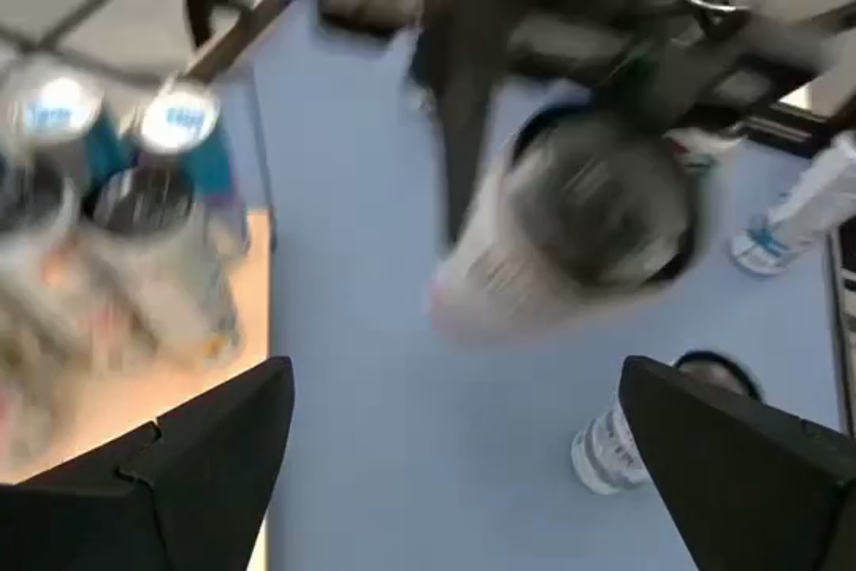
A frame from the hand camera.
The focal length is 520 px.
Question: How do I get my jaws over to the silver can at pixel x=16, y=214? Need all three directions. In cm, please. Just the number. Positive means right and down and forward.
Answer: [-20.7, -0.4, +15.3]

